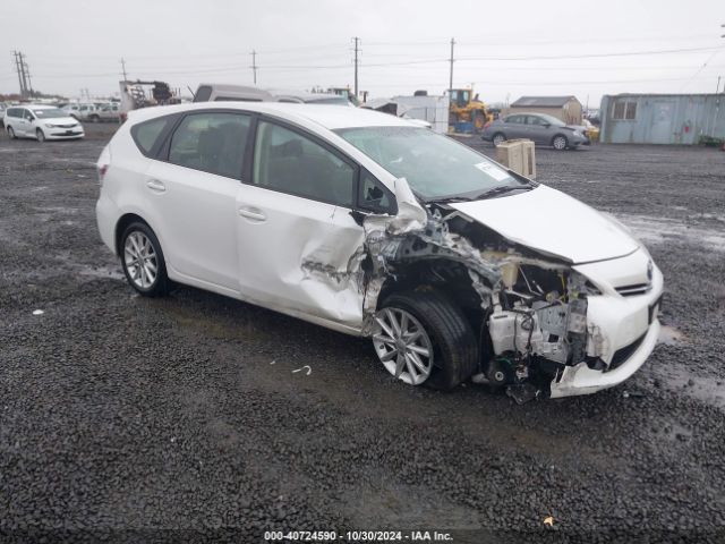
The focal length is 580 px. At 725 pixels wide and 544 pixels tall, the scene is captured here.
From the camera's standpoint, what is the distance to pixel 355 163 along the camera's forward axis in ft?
12.2

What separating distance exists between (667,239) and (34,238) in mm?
8352

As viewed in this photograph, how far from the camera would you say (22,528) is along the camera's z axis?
2490 millimetres

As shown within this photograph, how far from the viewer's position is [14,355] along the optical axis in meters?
4.15

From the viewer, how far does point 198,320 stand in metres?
4.77

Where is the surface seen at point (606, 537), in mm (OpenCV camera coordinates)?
(1044, 1136, 2473)

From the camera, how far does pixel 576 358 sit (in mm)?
3125

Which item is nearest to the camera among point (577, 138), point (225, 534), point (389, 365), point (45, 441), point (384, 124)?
point (225, 534)

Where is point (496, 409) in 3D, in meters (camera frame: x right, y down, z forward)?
(0.80, 0.82, 3.43)

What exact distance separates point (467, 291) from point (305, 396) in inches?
46.6

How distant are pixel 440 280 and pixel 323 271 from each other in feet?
2.59

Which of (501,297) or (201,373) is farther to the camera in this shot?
(201,373)

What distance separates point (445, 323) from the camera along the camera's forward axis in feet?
11.0

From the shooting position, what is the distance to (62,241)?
24.4 feet

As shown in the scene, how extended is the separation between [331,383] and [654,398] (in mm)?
2017

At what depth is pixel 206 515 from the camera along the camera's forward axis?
257 centimetres

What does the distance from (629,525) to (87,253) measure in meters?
6.36

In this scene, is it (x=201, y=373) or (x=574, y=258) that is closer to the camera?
(x=574, y=258)

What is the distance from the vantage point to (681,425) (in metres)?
3.29

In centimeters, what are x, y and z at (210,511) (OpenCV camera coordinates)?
(-68, 108, 260)

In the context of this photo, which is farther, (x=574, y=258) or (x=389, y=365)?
(x=389, y=365)

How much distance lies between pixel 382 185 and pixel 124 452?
2098 millimetres

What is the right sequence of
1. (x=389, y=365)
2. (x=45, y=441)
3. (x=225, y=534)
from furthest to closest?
(x=389, y=365) > (x=45, y=441) > (x=225, y=534)
